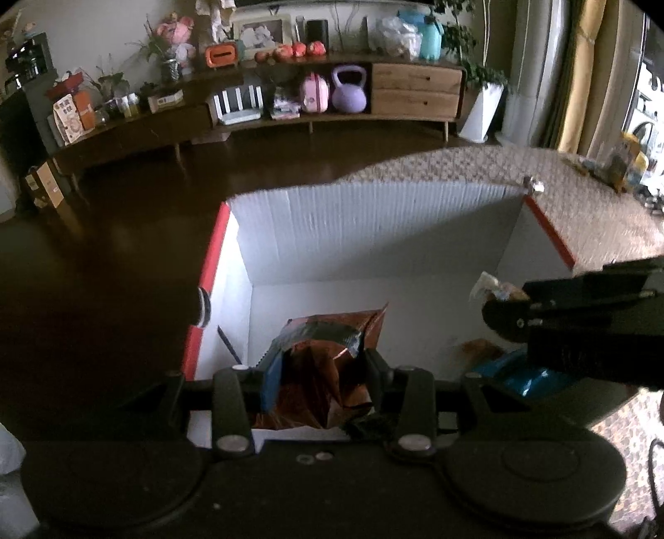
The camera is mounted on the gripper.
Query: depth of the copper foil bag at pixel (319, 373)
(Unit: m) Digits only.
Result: 0.139
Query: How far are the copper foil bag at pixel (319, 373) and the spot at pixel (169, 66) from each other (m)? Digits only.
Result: 1.818
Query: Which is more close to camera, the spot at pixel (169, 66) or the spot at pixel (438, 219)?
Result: spot at pixel (438, 219)
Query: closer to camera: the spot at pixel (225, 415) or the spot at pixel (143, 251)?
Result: spot at pixel (225, 415)
